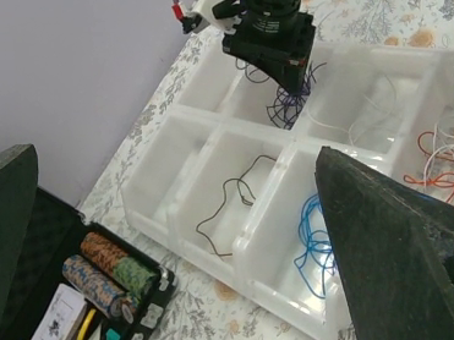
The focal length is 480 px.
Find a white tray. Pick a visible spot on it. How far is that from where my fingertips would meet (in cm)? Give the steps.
Where the fingertips would meet: at (176, 158), depth: about 14.9 cm
White tray: at (217, 129), depth: about 65.5 cm
Ahead = object depth - fingertip depth = 65.5 - 14.9 = 50.6 cm
Right of the fingertips: about 5.0 cm
Down from the fingertips: about 2.2 cm
Straight-line distance = sqrt(ahead^2 + right^2 + down^2) = sqrt(50.6^2 + 5.0^2 + 2.2^2) = 50.9 cm
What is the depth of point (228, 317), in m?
0.575
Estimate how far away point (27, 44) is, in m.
0.792
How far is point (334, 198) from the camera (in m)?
0.132
